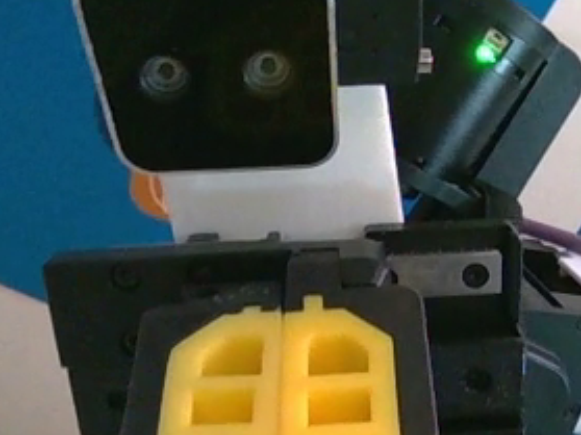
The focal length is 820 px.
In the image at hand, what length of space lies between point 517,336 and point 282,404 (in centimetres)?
7.3

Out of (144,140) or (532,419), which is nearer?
(144,140)

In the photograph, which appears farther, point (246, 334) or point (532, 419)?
point (532, 419)

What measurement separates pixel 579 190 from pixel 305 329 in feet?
1.88

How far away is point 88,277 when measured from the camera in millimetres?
168

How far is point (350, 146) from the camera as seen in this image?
178 mm

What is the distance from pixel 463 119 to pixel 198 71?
10.7 centimetres

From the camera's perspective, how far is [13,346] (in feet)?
2.20

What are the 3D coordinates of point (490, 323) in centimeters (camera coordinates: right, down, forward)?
(4.5, 2.4, 18.1)

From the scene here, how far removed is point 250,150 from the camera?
0.16 meters

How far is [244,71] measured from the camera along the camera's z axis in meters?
0.15

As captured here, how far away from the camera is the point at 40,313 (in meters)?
0.66

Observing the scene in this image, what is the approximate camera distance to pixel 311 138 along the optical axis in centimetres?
15.7

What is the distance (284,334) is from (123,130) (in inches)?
1.89

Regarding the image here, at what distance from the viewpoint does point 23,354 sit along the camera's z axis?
0.67 m

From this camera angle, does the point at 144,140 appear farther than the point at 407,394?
Yes

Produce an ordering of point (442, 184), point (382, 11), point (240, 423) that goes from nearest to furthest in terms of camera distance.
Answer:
point (240, 423)
point (382, 11)
point (442, 184)

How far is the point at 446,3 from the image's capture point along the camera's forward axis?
0.22 m

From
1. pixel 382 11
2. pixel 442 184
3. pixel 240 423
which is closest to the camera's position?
pixel 240 423

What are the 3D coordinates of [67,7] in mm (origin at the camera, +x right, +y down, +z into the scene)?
(-150, -141, 593)

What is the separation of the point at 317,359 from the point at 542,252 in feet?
0.65

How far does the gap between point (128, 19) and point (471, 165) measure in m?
0.13

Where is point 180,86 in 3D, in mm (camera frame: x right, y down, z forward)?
(-19, -23, 150)
